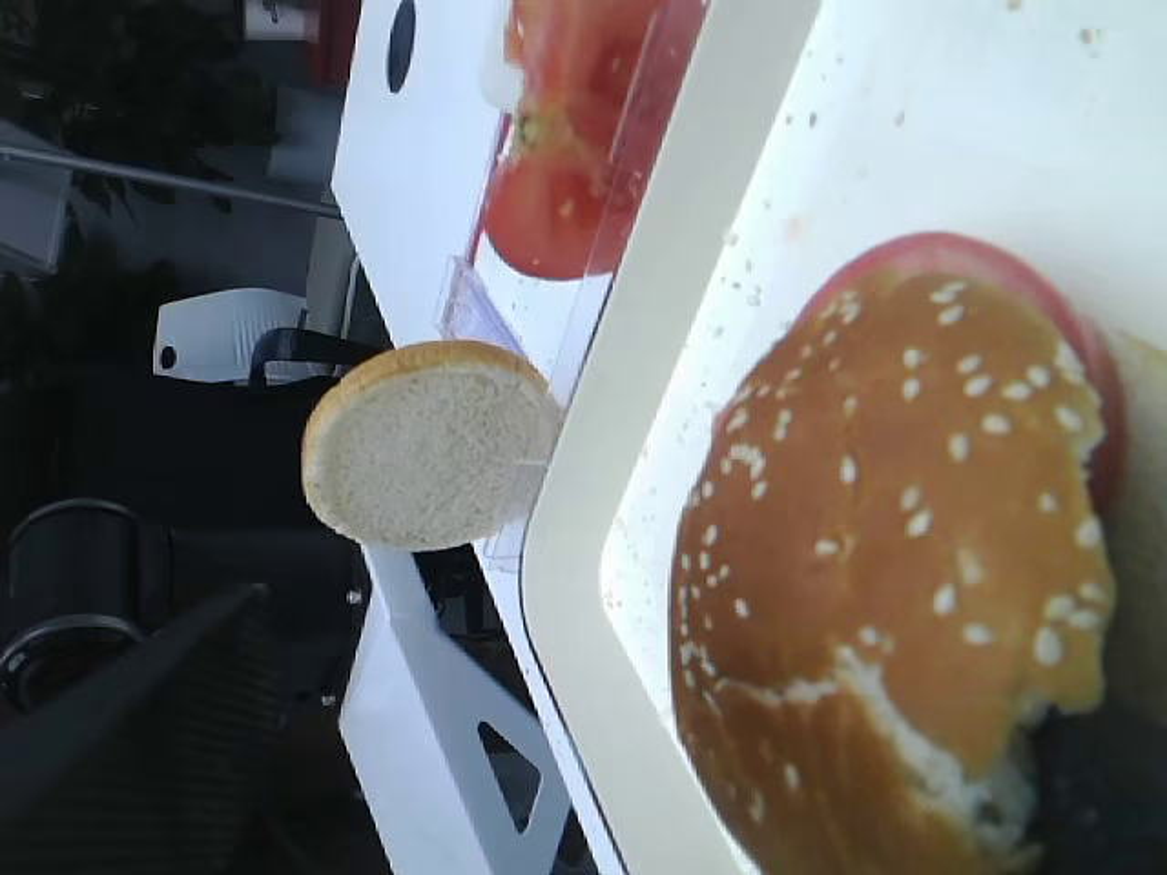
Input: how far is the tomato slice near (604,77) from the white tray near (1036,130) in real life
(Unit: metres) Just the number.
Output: 0.116
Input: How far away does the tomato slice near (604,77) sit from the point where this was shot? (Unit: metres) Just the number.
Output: 0.238
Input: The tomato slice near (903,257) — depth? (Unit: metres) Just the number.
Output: 0.148
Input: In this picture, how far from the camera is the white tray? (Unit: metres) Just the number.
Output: 0.158
